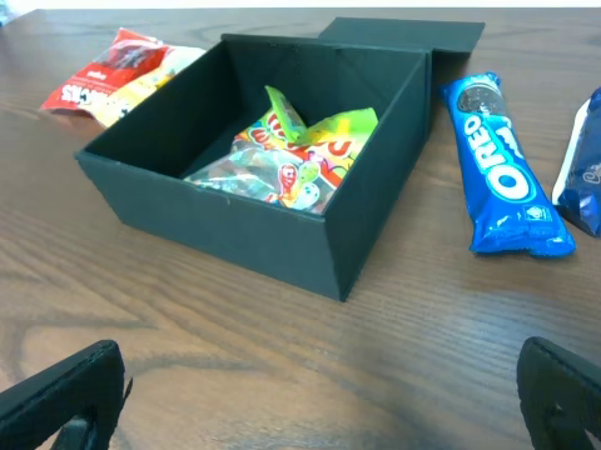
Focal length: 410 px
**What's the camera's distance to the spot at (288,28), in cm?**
57.6 centimeters

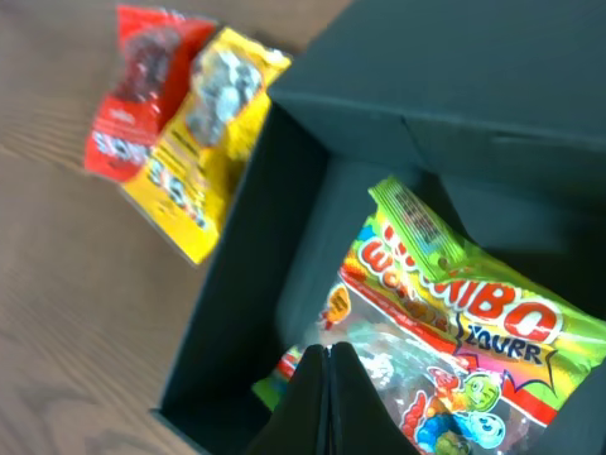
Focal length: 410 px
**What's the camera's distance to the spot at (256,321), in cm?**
26.1 centimeters

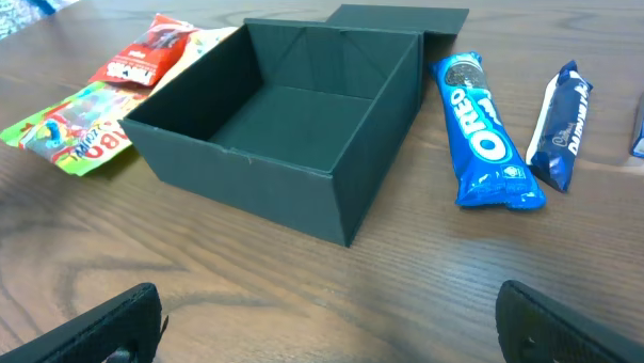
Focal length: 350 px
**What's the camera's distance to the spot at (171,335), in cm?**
23.3 centimeters

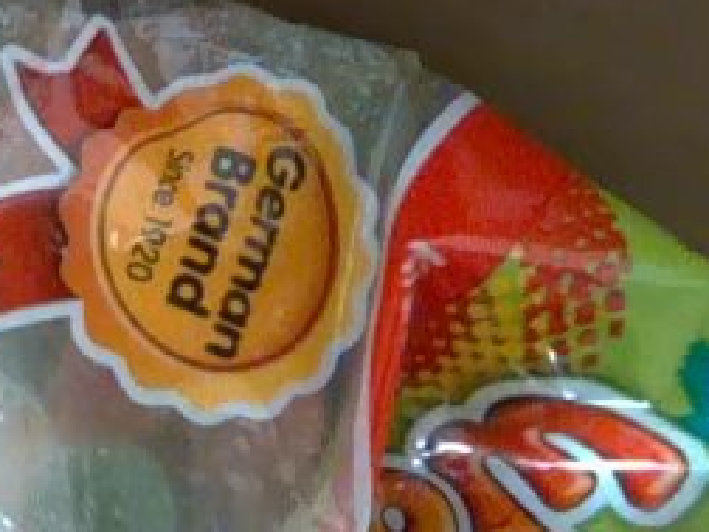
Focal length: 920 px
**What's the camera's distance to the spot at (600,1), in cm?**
8.7 centimeters

